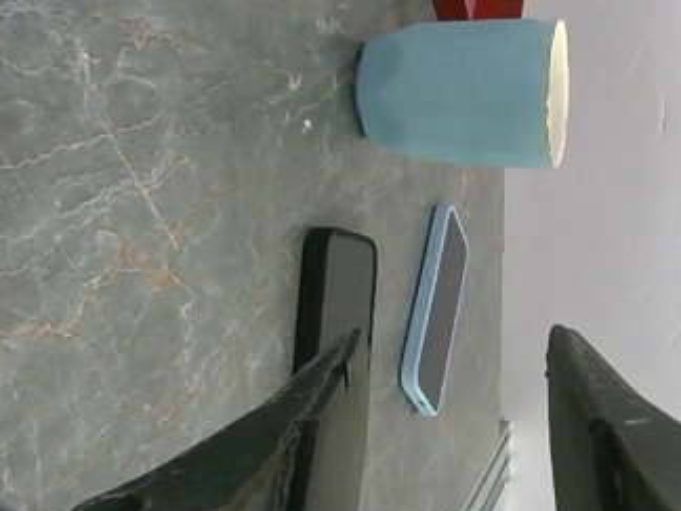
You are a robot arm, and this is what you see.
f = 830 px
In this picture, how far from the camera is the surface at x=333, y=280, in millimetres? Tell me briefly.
The range from the camera to the surface at x=333, y=280 is 421 mm.

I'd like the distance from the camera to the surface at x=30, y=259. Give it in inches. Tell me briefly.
From where the picture was taken, the surface at x=30, y=259 is about 9.7 in away.

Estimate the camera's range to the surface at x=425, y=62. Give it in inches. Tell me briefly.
Looking through the camera, the surface at x=425, y=62 is about 17.2 in away.

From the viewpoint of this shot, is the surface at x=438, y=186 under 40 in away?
yes

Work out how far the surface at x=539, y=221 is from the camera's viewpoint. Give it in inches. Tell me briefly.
Measured from the camera, the surface at x=539, y=221 is 35.5 in away.

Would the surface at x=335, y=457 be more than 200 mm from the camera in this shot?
no

